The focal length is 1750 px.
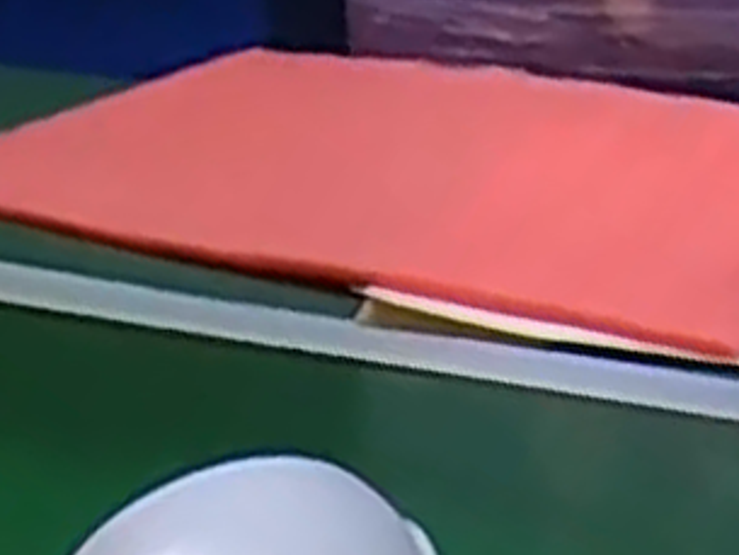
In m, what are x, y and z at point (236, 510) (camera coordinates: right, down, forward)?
(-0.036, 0.063, 0.478)

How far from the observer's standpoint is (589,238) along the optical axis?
104.4cm

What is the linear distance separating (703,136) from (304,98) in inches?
11.49

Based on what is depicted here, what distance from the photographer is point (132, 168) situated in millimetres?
1184

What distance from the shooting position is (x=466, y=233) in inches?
41.57

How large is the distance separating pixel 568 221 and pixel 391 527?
1.900ft

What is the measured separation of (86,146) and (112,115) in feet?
0.163

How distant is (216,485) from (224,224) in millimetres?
628

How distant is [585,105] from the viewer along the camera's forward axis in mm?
1217

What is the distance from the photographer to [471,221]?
3.508ft

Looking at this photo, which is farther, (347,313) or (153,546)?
(347,313)

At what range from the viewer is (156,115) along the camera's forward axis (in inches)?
49.02

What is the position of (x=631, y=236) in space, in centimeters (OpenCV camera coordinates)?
(15.7, -2.5, 104.7)

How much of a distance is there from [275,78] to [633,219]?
1.135ft

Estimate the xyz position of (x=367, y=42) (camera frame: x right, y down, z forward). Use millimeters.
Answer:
(-1, -176, 1328)

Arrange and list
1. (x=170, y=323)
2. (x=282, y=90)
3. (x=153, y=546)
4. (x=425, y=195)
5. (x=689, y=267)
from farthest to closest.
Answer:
1. (x=282, y=90)
2. (x=425, y=195)
3. (x=689, y=267)
4. (x=170, y=323)
5. (x=153, y=546)

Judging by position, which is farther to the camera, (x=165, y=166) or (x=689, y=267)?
(x=165, y=166)

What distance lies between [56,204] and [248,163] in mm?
131

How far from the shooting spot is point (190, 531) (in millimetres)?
476

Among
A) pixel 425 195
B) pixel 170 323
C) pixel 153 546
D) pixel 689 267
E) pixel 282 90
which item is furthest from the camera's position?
pixel 282 90

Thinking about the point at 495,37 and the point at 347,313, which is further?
the point at 495,37

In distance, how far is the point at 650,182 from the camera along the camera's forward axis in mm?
1103

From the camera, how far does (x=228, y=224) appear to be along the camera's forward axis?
1.104 metres
